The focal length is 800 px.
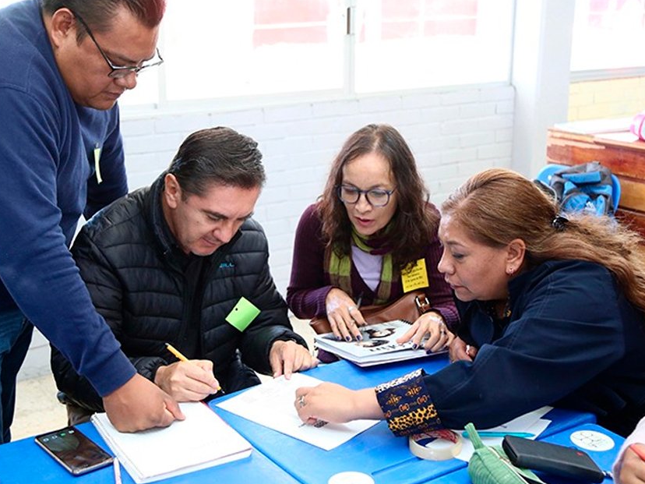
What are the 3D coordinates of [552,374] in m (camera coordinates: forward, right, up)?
(1.55, 0.44, -0.26)

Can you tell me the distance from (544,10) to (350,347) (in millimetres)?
3358

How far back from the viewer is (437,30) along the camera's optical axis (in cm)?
466

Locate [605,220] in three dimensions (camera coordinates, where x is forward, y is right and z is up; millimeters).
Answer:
(1843, 647, 50)

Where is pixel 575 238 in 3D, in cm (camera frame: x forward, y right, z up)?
(171, 54, 1)

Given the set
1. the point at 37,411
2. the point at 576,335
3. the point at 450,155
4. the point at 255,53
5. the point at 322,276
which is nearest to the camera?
the point at 576,335

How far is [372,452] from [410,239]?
3.07 feet

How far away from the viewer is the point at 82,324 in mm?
1429

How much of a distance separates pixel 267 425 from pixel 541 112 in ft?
12.1

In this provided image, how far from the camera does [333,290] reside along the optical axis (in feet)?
7.61

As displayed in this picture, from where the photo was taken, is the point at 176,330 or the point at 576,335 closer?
the point at 576,335

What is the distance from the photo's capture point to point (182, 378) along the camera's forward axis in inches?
65.6

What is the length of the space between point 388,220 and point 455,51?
2.73 m

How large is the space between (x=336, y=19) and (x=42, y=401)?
7.76ft

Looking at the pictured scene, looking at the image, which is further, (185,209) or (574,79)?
(574,79)

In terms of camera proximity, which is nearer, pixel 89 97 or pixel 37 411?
pixel 89 97

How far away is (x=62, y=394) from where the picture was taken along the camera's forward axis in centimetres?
190

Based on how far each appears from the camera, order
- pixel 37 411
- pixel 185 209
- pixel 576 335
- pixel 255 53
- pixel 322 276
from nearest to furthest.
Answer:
pixel 576 335, pixel 185 209, pixel 322 276, pixel 37 411, pixel 255 53

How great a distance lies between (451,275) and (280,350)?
46cm

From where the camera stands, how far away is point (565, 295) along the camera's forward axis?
1594mm

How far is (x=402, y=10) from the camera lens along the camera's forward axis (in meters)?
4.45

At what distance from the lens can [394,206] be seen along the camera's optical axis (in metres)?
2.33

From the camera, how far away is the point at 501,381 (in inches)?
59.8
